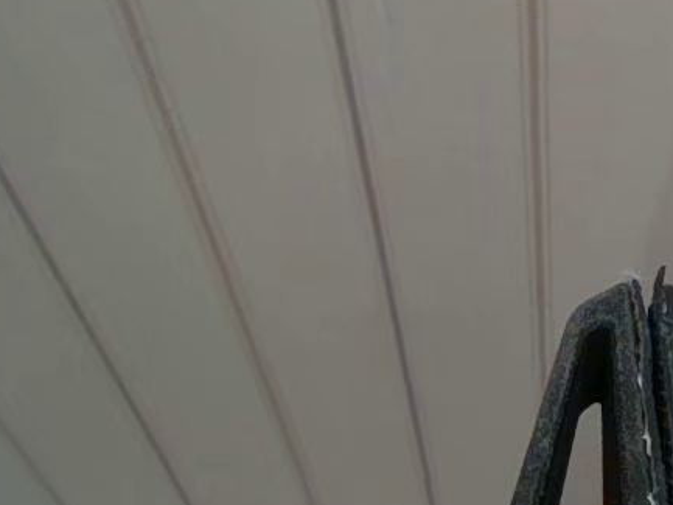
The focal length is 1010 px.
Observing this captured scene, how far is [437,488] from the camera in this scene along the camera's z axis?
1.07m

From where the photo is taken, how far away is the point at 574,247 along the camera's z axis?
32.27 inches

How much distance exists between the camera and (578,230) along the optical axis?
80.5 centimetres

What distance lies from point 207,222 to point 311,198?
3.26 inches

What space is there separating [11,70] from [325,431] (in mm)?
440

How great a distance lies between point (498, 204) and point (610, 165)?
9.2 cm

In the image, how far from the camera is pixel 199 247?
2.736 ft

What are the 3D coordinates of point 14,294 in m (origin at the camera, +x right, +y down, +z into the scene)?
(-0.246, 0.036, 0.877)

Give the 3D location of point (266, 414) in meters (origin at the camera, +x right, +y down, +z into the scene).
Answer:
(-0.061, 0.152, 0.984)

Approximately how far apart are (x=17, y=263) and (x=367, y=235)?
0.878 feet

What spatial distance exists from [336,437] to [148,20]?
465 millimetres

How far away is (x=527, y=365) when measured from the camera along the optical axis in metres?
0.92

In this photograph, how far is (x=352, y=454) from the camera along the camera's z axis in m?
1.03

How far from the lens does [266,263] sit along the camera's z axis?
2.766ft

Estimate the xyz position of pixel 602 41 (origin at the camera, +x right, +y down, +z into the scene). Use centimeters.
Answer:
(18.0, -14.4, 68.0)

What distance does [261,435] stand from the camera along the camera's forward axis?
1.01 meters

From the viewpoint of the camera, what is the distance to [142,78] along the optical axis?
0.73 metres

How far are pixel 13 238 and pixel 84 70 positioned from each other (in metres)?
0.17
